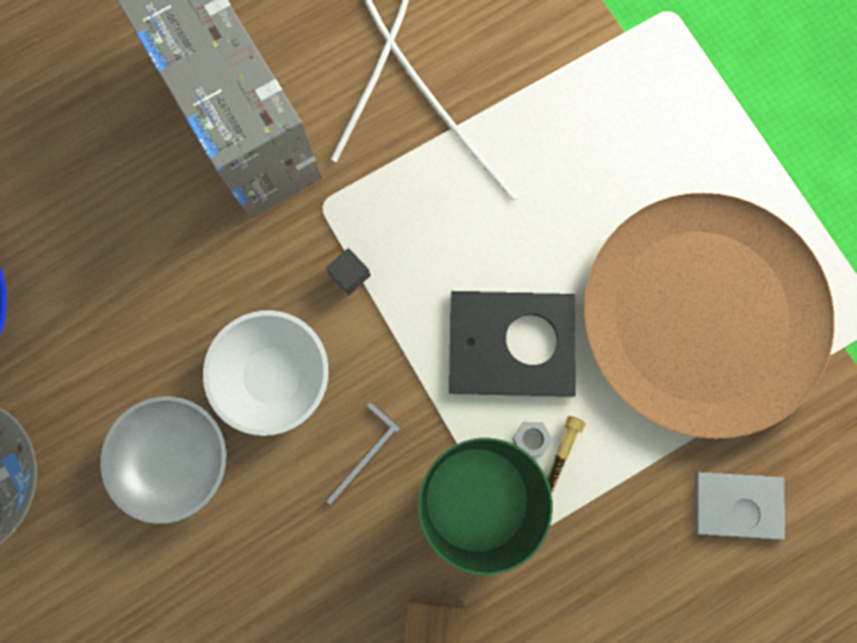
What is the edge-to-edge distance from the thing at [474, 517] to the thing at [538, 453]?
0.008 metres
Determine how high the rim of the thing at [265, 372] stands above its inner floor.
0.024 metres
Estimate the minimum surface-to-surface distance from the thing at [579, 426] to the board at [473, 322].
0.015 metres
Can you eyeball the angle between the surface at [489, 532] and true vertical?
90°
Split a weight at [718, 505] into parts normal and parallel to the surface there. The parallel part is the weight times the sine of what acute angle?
0°
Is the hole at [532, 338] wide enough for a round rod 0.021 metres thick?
yep
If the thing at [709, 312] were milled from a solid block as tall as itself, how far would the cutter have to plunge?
0.017 metres
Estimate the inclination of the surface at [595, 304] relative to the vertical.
56°
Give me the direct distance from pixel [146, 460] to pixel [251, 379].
0.099 metres
